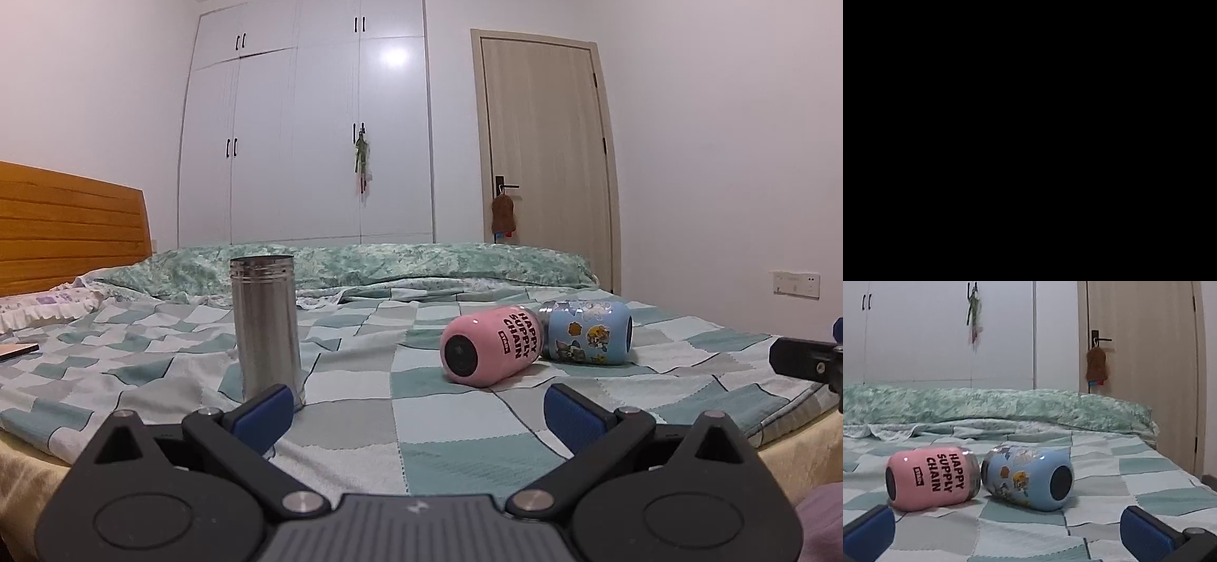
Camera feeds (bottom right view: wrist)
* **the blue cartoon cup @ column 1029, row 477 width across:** 0.082 m
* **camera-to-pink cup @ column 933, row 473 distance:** 0.422 m
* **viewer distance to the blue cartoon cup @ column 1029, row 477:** 0.417 m
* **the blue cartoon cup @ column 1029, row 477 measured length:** 0.131 m
